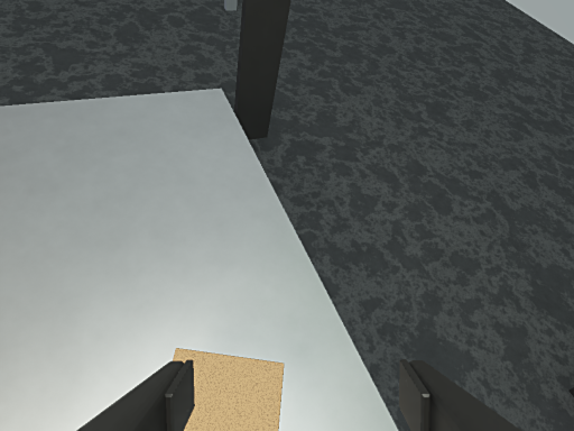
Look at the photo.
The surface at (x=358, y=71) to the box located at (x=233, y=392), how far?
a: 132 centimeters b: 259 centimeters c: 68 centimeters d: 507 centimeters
b
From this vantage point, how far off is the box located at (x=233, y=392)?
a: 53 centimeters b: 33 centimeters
b
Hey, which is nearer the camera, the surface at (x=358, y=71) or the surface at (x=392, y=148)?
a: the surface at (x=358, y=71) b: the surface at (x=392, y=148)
b
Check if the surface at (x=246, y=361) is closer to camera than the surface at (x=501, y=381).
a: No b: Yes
b
